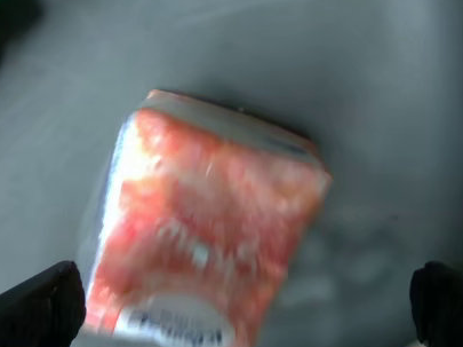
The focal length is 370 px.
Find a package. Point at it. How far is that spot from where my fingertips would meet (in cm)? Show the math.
Where the fingertips would meet: at (248, 281), depth: about 9.5 cm
Package: at (220, 179), depth: about 9.2 cm
Ahead = object depth - fingertip depth = 9.2 - 9.5 = -0.3 cm
Right of the fingertips: about -0.7 cm
Down from the fingertips: about -2.7 cm
Distance = sqrt(ahead^2 + right^2 + down^2) = sqrt((-0.3)^2 + (-0.7)^2 + (-2.7)^2) = 2.8 cm
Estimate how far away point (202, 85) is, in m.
0.108
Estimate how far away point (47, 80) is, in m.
0.106
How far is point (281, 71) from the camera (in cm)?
10.6
